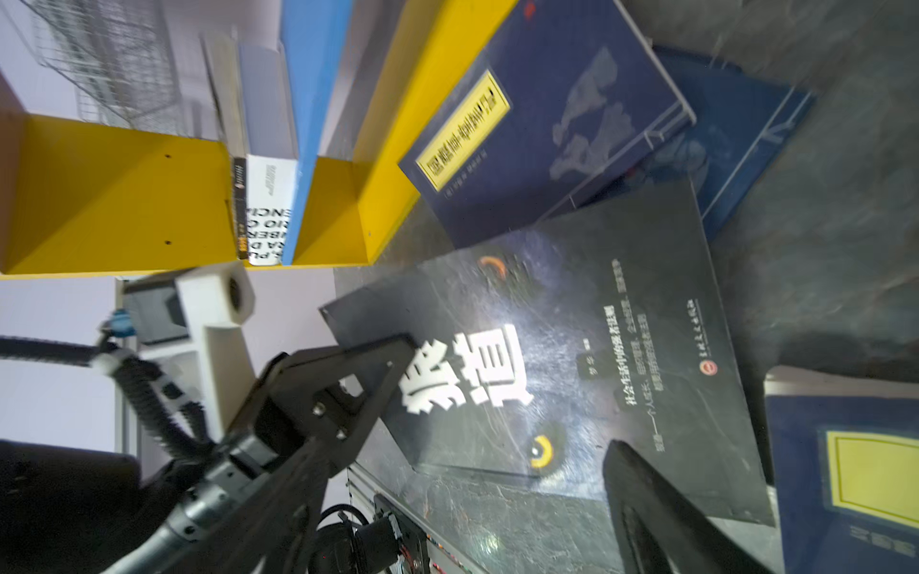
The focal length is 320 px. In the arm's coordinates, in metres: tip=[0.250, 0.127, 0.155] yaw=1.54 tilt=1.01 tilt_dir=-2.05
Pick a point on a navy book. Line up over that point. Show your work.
Navy book: at (751, 112)
Where the gripper would land: (644, 375)
Error right in the picture: about 0.030 m
Error up in the picture: about 0.110 m
Picture right, in the arm's axes = (cos(yaw), sin(yaw)) = (cos(1.54), sin(1.54)) = (0.031, 1.000)
Picture up, in the arm's axes = (-sin(yaw), cos(yaw)) = (-1.000, 0.031)
Move = error right * picture right + error up * picture up = 0.030 * (0.031, 1.000) + 0.110 * (-1.000, 0.031) = (-0.109, 0.033) m
Goal = tip + move = (0.250, 0.127) + (-0.109, 0.033) = (0.141, 0.160) m
Distance to move = sqrt((-0.109)^2 + 0.033^2) = 0.114 m
Lined up before moving (within 0.02 m)? 0.114 >= 0.02, so no
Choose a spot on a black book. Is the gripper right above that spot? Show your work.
Black book: at (566, 327)
Where the gripper would land: (644, 375)
Error right in the picture: about -0.035 m
Error up in the picture: about 0.018 m
Picture right, in the arm's axes = (cos(yaw), sin(yaw)) = (cos(1.54), sin(1.54)) = (0.031, 1.000)
Picture up, in the arm's axes = (-sin(yaw), cos(yaw)) = (-1.000, 0.031)
Move = error right * picture right + error up * picture up = -0.035 * (0.031, 1.000) + 0.018 * (-1.000, 0.031) = (-0.019, -0.034) m
Goal = tip + move = (0.250, 0.127) + (-0.019, -0.034) = (0.231, 0.093) m
Distance to move = sqrt((-0.019)^2 + (-0.034)^2) = 0.039 m
Lined up (within 0.02 m)? 0.039 >= 0.02, so no
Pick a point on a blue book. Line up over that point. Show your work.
Blue book: at (566, 100)
Where the gripper would land: (644, 375)
Error right in the picture: about -0.053 m
Error up in the picture: about 0.139 m
Picture right, in the arm's axes = (cos(yaw), sin(yaw)) = (cos(1.54), sin(1.54)) = (0.031, 1.000)
Picture up, in the arm's axes = (-sin(yaw), cos(yaw)) = (-1.000, 0.031)
Move = error right * picture right + error up * picture up = -0.053 * (0.031, 1.000) + 0.139 * (-1.000, 0.031) = (-0.141, -0.049) m
Goal = tip + move = (0.250, 0.127) + (-0.141, -0.049) = (0.109, 0.078) m
Distance to move = sqrt((-0.141)^2 + (-0.049)^2) = 0.149 m
Lined up before moving (within 0.02 m)? 0.149 >= 0.02, so no
